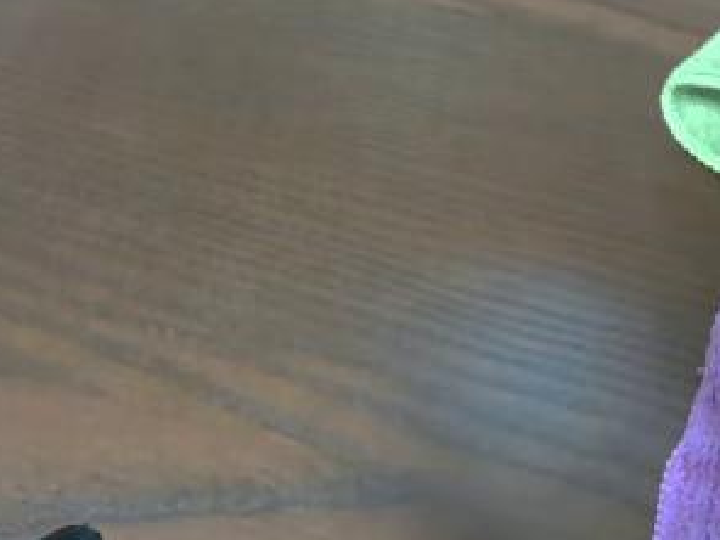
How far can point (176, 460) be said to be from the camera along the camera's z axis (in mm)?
203

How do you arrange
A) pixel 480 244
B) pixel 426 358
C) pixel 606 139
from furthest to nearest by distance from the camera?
pixel 606 139
pixel 480 244
pixel 426 358

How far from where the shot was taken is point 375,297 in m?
0.226

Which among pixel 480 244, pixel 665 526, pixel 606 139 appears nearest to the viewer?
pixel 665 526

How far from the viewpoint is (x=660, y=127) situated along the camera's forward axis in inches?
10.12

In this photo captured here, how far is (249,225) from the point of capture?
24.2 centimetres

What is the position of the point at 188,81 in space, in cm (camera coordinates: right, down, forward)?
(-5.6, -6.3, 27.7)

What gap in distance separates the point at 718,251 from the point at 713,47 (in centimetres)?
6.8

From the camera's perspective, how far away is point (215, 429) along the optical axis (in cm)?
20.7

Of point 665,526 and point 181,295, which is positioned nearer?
point 665,526

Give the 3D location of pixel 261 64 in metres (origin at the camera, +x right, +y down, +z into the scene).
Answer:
(-0.032, -0.070, 0.280)

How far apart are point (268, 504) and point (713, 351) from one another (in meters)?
0.121

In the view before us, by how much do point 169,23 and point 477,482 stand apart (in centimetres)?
19.6

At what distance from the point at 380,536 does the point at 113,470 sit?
68mm

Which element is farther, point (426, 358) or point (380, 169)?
point (380, 169)

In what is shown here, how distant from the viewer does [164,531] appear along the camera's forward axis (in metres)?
0.194

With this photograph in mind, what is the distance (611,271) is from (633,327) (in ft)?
0.064

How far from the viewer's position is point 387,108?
267 mm

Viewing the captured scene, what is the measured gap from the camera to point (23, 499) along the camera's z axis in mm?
201

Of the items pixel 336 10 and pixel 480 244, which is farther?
pixel 336 10

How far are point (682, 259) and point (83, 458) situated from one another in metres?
0.173

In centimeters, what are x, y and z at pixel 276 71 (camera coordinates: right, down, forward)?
(-2.7, -6.7, 27.8)

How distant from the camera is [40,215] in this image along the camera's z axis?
0.248 metres
